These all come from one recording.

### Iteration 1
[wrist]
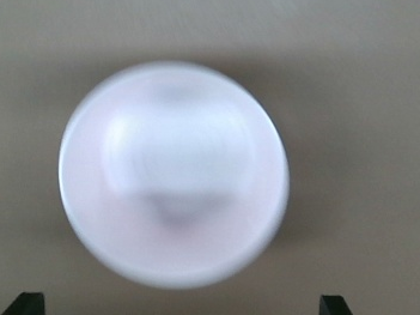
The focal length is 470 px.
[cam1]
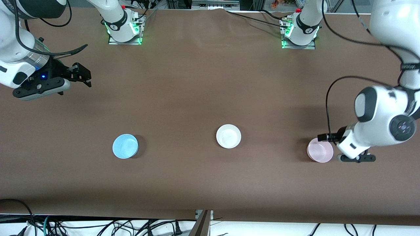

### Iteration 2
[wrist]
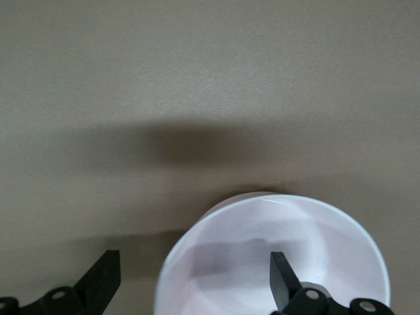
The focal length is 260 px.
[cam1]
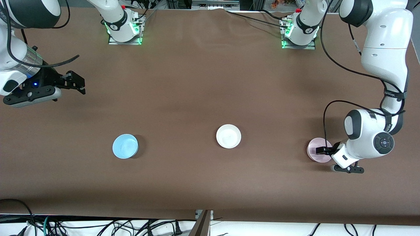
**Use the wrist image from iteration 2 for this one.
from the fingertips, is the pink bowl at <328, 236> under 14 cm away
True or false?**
True.

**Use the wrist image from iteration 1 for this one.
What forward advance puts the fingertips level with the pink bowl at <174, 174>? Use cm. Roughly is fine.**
12 cm forward.

